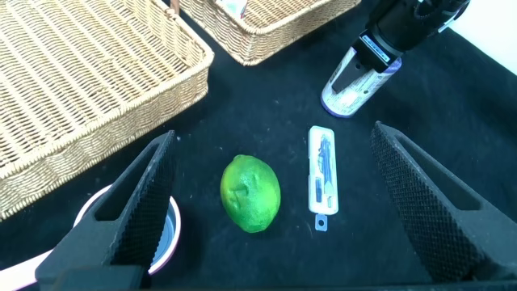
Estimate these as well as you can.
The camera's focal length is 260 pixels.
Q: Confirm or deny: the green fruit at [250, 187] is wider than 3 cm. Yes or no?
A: yes
